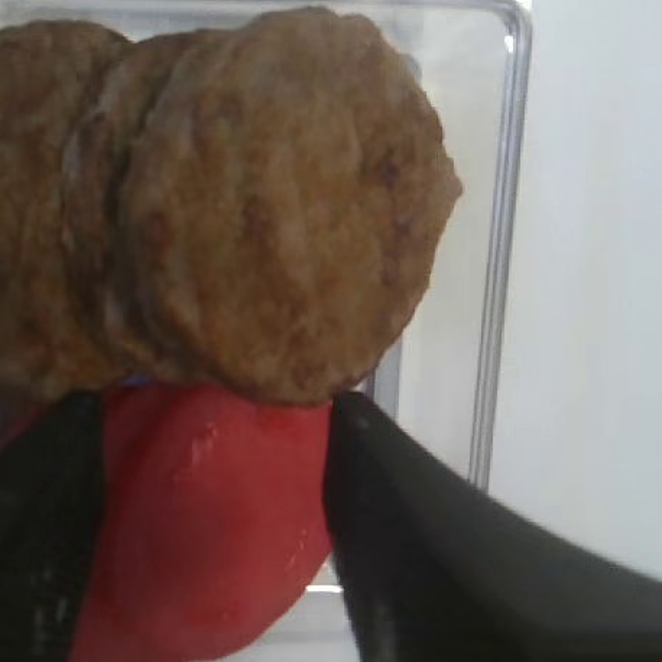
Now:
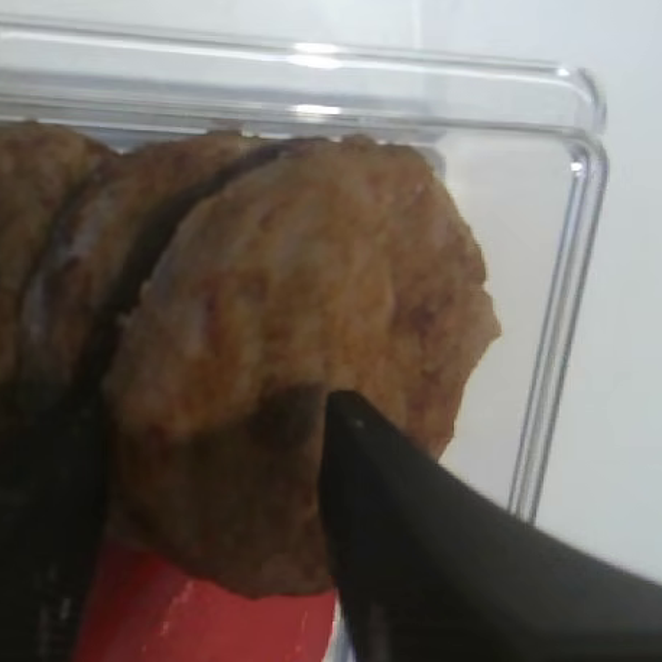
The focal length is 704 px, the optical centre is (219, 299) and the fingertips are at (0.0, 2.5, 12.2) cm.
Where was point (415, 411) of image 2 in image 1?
[390, 257]
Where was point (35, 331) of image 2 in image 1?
[73, 176]
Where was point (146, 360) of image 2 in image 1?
[149, 164]
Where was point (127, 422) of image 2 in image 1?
[136, 212]
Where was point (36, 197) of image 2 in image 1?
[71, 71]
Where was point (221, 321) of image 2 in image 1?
[205, 131]
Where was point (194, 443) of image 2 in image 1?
[189, 230]
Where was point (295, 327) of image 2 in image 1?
[271, 154]
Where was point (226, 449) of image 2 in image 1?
[219, 250]
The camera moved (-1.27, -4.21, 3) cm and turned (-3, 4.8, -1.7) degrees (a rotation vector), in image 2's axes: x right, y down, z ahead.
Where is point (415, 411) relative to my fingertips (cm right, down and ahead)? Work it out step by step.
Match in image 1: (390, 257)
Lens distortion: small
Without the rotation = (390, 257) rotated by (3, -4.8, 1.7) degrees = (331, 225)
Parallax in y = 225 - 411 = -186 px
Pixels from centre = 225 - 299 = -74 px
Depth = (focal length * move down - pixels from centre * move ahead) / parallax = (704 * (-4.21) - (-74) * 3) / (-186) = (-2963.84 - (-222)) / (-186) = -2741.84 / (-186) = 14.7 cm
Right of the camera = (x - centre x) * depth / focal length = (415 - 219) * 14.7 / 704 = 4.1 cm
Down from the camera = (y - centre y) * depth / focal length = (411 - 299) * 14.7 / 704 = 2.3 cm
From the fingertips = (right, down, depth) - fingertips = (4.1, 2.3, 14.7) - (0.0, 2.5, 12.2) = (4.1, -0.2, 2.5) cm
Would the fingertips close on that exact spot? no
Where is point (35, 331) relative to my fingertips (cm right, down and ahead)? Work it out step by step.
Match in image 1: (73, 176)
Lens distortion: small
Without the rotation = (73, 176) rotated by (3, -4.8, 1.7) degrees = (13, 129)
Parallax in y = 129 - 331 = -202 px
Pixels from centre = 129 - 299 = -170 px
Depth = (focal length * move down - pixels from centre * move ahead) / parallax = (704 * (-4.21) - (-170) * 3) / (-202) = (-2963.84 - (-510)) / (-202) = -2453.84 / (-202) = 12.1 cm
Right of the camera = (x - centre x) * depth / focal length = (35 - 219) * 12.1 / 704 = -3.2 cm
Down from the camera = (y - centre y) * depth / focal length = (331 - 299) * 12.1 / 704 = 0.5 cm
From the fingertips = (right, down, depth) - fingertips = (-3.2, 0.5, 12.1) - (0.0, 2.5, 12.2) = (-3.2, -2.0, -0.1) cm
Would the fingertips close on that exact spot? no
